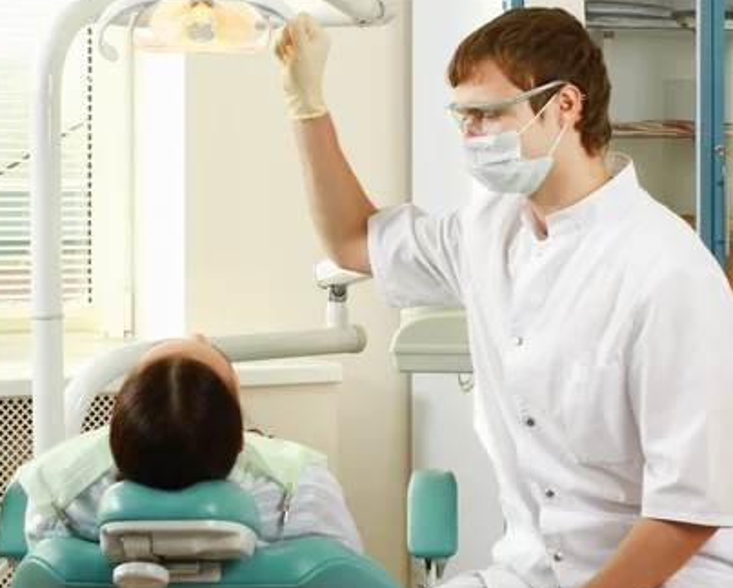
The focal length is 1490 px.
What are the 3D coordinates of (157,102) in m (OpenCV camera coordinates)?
(-0.49, -0.45, 3.49)

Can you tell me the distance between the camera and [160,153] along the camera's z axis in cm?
347

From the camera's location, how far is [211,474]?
1.66 m

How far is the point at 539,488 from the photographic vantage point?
195 centimetres

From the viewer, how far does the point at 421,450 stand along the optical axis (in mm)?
3499

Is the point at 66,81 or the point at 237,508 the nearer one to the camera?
the point at 237,508

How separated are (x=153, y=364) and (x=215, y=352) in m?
0.21

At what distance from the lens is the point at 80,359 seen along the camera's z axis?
3.45 m

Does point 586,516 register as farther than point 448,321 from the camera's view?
No

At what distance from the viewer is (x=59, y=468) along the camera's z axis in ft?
5.88

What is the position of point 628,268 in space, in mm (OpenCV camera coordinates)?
(326, -32, 1867)

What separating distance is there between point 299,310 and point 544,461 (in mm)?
1542

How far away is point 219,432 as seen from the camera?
65.9 inches

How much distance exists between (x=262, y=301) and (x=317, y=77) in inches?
54.9

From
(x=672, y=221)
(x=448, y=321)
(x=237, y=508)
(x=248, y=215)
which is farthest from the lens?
(x=248, y=215)

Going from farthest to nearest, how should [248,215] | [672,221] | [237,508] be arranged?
[248,215], [672,221], [237,508]

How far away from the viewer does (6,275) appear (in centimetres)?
357

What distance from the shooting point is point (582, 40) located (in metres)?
1.96

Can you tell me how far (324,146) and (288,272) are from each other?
52.3 inches

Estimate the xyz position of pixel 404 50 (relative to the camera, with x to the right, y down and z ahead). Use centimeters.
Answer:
(9, -57, 350)

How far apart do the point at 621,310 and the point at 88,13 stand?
88cm

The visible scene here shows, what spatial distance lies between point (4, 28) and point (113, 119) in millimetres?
336

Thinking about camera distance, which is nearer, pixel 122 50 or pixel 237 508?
pixel 237 508
